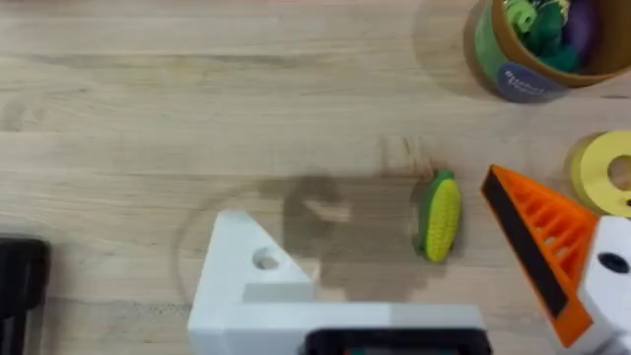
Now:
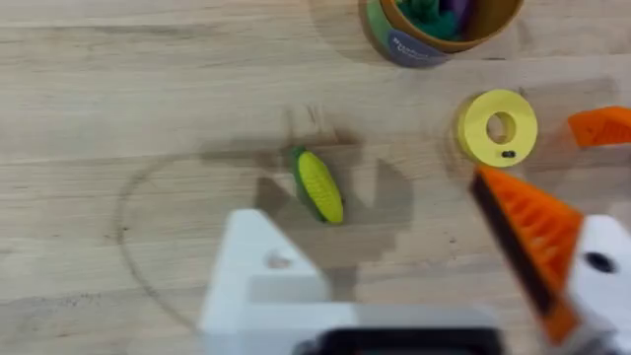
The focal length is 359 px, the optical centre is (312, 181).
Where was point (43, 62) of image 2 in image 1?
[164, 85]
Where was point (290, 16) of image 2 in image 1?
[391, 49]
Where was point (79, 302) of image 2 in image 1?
[166, 311]
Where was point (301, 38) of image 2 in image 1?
[400, 70]
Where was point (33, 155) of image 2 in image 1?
[144, 166]
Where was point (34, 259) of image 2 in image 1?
[132, 264]
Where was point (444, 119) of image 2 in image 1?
[555, 160]
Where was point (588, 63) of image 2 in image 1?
out of view
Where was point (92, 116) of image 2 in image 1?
[198, 135]
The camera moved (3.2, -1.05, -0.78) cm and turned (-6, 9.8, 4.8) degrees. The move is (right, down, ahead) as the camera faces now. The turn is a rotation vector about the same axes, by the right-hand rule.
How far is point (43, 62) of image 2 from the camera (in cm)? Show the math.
In image 1: (164, 85)
Lens distortion: small
Without the rotation = (164, 85) rotated by (6, -9.8, -4.8) degrees = (68, 49)
Disparity in x = 68 - 43 = 25 px
Pixels from centre = 68 - 312 = -244 px
Depth = (focal length * move right - pixels from centre * move ahead) / disparity = (359 * 3.2 - (-244) * (-0.78)) / 25 = (1148.8 - 190.32) / 25 = 958.48 / 25 = 38.3 cm
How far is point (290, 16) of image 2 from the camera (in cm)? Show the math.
In image 1: (391, 49)
Lens distortion: small
Without the rotation = (391, 49) rotated by (6, -9.8, -4.8) degrees = (317, 4)
Disparity in x = 317 - 290 = 27 px
Pixels from centre = 317 - 312 = 5 px
Depth = (focal length * move right - pixels from centre * move ahead) / disparity = (359 * 3.2 - 5 * (-0.78)) / 27 = (1148.8 - (-3.9)) / 27 = 1152.7 / 27 = 42.7 cm
